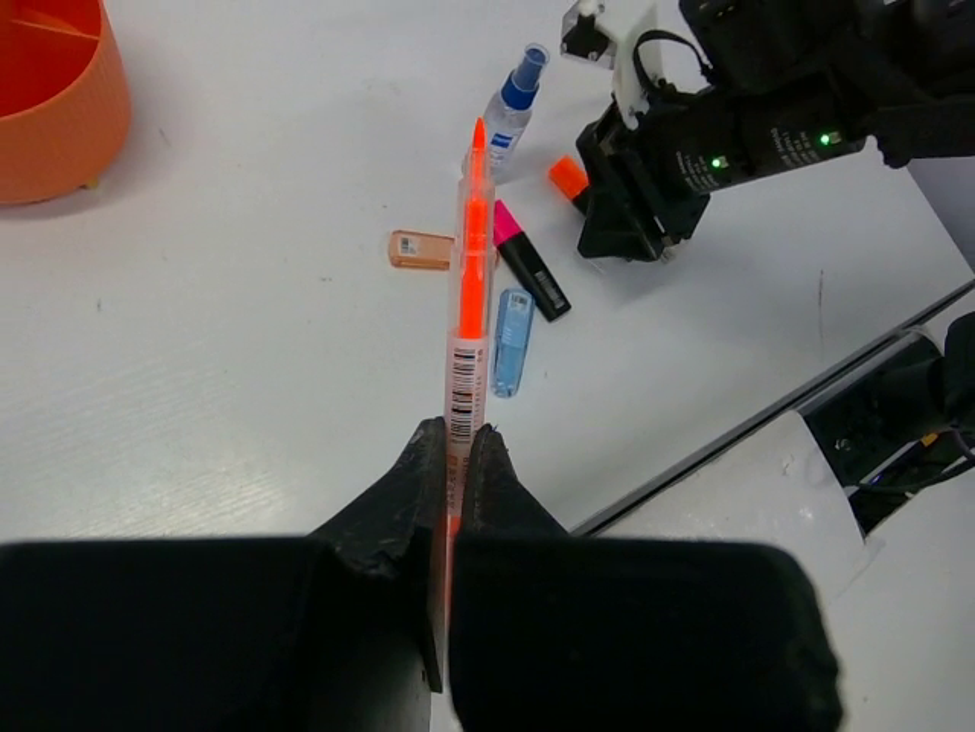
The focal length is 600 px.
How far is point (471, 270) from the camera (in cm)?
13.1
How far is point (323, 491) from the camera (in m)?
0.389
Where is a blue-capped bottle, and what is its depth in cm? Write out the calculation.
Position in the image: (509, 107)
Edge pixels: (492, 96), (529, 116)
Size in the image = √((529 − 492)² + (116 − 96)²) = 42 px
Actual size ≈ 3.0 cm
Distance from the camera = focal length × actual size ÷ size in the image = 600 × 3.0 ÷ 42 = 42.9 cm
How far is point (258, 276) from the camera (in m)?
0.415
